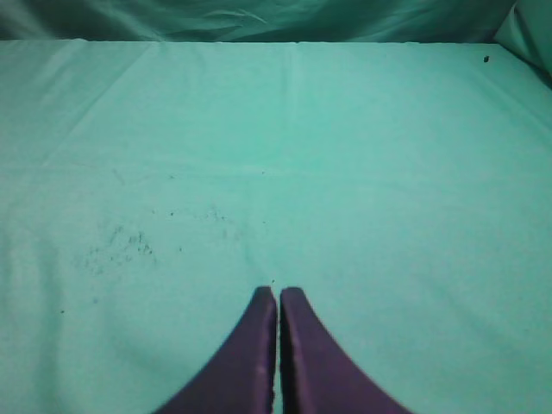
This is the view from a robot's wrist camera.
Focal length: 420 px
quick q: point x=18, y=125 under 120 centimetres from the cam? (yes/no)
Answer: Yes.
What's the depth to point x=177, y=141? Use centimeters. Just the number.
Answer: 43.0
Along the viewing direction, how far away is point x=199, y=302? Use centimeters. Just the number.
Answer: 27.6
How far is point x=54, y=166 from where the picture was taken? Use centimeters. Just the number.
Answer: 40.7
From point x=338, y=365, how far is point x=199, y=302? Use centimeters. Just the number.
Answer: 21.1
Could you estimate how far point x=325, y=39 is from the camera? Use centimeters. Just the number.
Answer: 61.9
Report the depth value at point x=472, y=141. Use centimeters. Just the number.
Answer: 39.8
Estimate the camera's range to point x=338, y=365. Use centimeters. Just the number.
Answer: 7.8
